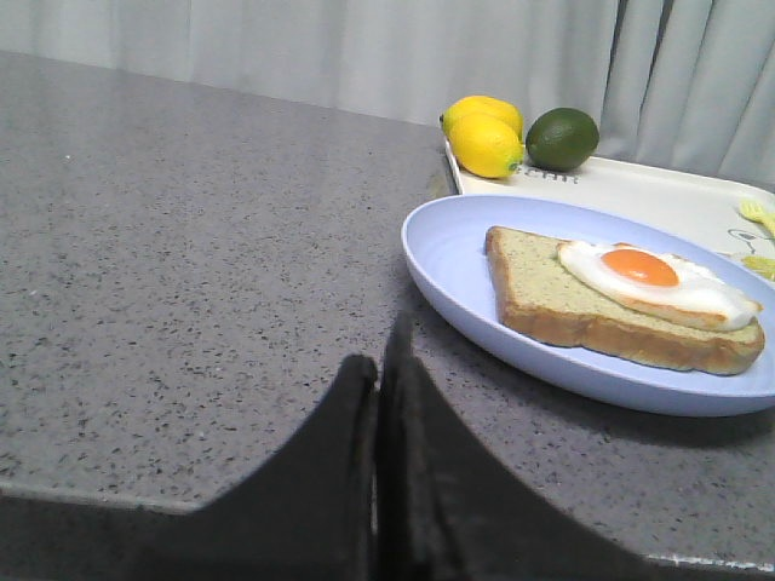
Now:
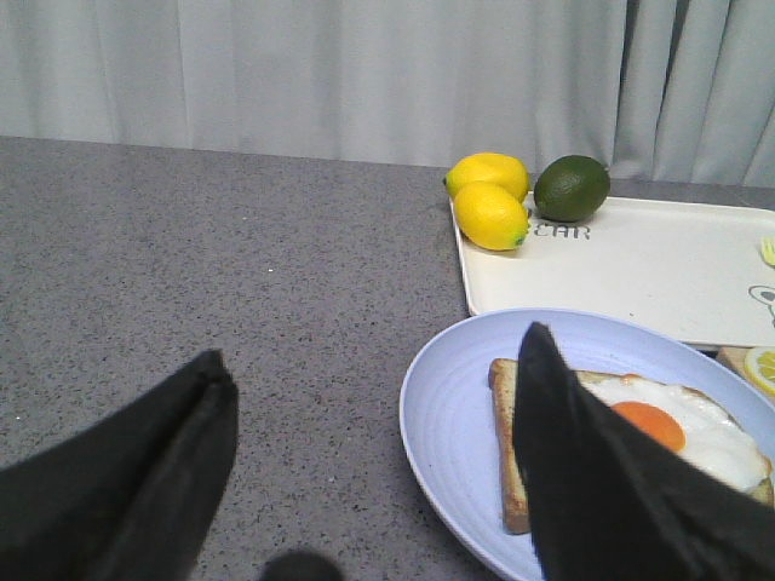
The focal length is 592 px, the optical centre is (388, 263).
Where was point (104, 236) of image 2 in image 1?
[100, 123]
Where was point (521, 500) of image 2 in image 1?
[520, 304]
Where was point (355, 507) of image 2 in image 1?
[352, 314]
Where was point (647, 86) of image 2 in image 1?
[635, 63]
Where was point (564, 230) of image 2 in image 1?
[553, 176]
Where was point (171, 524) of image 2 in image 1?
on the gripper
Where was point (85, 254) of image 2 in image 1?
[80, 131]
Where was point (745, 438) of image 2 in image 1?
[734, 290]
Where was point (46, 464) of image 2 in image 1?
on the gripper
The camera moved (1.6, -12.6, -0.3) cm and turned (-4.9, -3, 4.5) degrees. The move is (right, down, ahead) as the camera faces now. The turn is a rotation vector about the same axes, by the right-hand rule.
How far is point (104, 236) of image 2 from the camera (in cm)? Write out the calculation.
Same point in image 1: (100, 123)
Lens distortion: small
With the camera's turn undone = (100, 123) rotated by (4.9, 3, -4.5) degrees = (120, 95)
Shift in y = 95 − 236 = -141 px
Pixels from centre = 95 − 263 = -168 px
Depth = (focal length × move down − pixels from centre × move ahead) ÷ shift = (592 × (-12.6) − (-168) × (-0.3)) ÷ (-141) = (-7459.2 − 50.4) ÷ (-141) = -7509.6 ÷ (-141) = 53.3 cm
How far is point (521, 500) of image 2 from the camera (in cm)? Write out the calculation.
Same point in image 1: (520, 304)
Lens distortion: small
With the camera's turn undone = (520, 304) rotated by (4.9, 3, -4.5) degrees = (554, 242)
Shift in y = 242 − 500 = -258 px
Pixels from centre = 242 − 263 = -21 px
Depth = (focal length × move down − pixels from centre × move ahead) ÷ shift = (592 × (-12.6) − (-21) × (-0.3)) ÷ (-258) = (-7459.2 − 6.3) ÷ (-258) = -7465.5 ÷ (-258) = 28.9 cm
